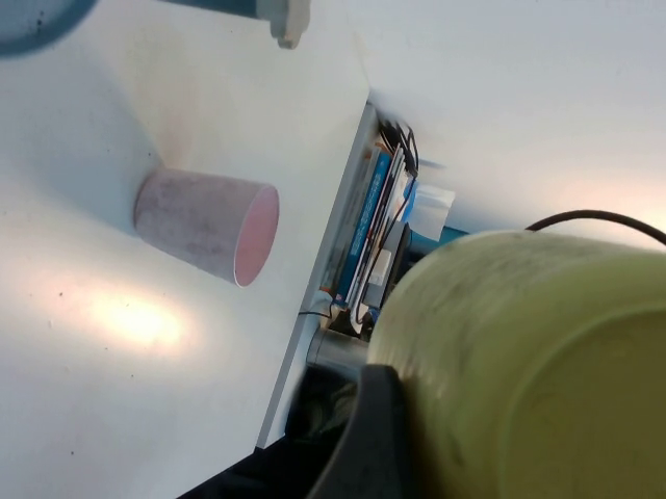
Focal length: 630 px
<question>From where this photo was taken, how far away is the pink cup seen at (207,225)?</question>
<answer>The pink cup seen at (207,225) appears at a camera distance of 42.6 cm.</answer>
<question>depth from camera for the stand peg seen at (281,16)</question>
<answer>The range from the camera to the stand peg seen at (281,16) is 24.9 cm.</answer>
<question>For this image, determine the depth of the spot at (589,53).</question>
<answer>The estimated depth of the spot at (589,53) from the camera is 69.0 cm.</answer>
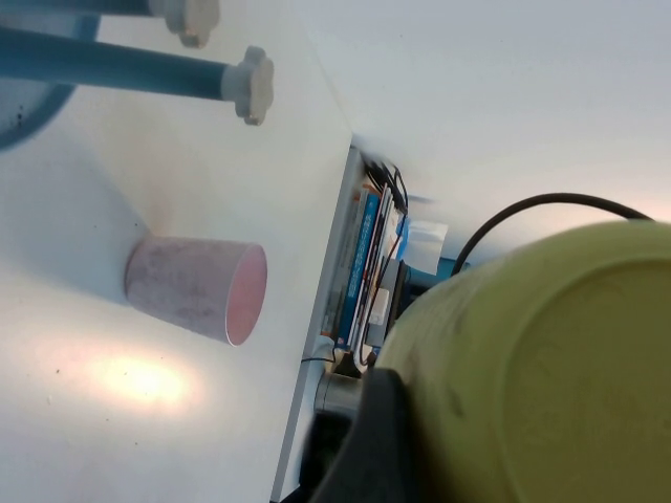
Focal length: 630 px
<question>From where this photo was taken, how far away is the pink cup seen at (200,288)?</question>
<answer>The pink cup seen at (200,288) appears at a camera distance of 43.7 cm.</answer>
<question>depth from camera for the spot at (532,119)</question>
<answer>The range from the camera to the spot at (532,119) is 81.7 cm.</answer>
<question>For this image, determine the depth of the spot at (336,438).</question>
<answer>The estimated depth of the spot at (336,438) from the camera is 115.4 cm.</answer>
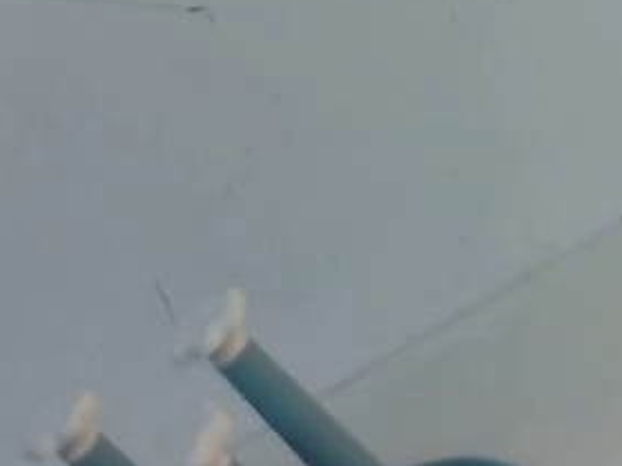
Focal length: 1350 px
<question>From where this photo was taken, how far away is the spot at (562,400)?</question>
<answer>The spot at (562,400) appears at a camera distance of 55.0 cm.</answer>
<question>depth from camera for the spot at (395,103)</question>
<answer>The range from the camera to the spot at (395,103) is 60.2 cm.</answer>
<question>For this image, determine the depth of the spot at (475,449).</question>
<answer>The estimated depth of the spot at (475,449) from the camera is 56.5 cm.</answer>
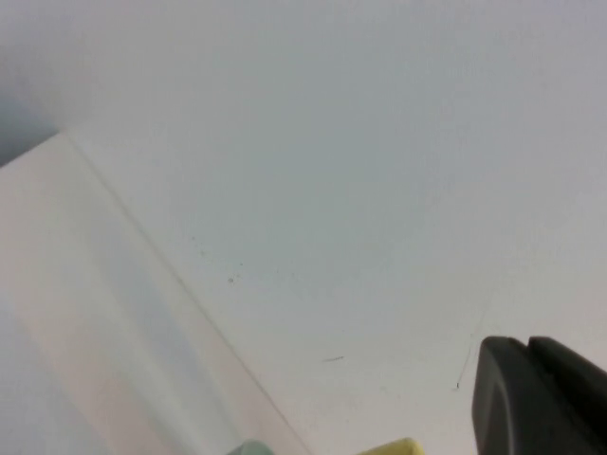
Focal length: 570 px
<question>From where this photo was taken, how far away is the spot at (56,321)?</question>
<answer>The spot at (56,321) appears at a camera distance of 37.9 cm.</answer>
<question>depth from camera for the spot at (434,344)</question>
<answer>The range from the camera to the spot at (434,344) is 54.7 cm.</answer>
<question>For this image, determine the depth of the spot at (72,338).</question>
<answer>The estimated depth of the spot at (72,338) from the camera is 38.6 cm.</answer>
